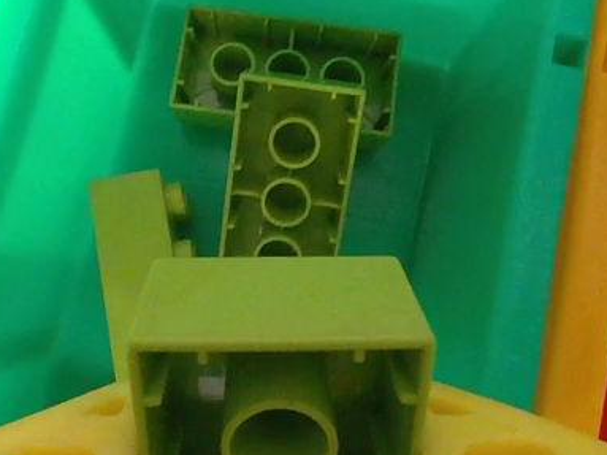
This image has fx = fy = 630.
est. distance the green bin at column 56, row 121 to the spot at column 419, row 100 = 11 centimeters.
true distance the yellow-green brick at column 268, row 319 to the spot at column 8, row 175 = 8 centimeters.
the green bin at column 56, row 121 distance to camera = 14 centimeters.
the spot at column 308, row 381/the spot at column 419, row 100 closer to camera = The spot at column 308, row 381.
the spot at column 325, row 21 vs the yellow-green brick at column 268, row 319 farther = The spot at column 325, row 21.
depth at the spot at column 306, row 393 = 7 centimeters.
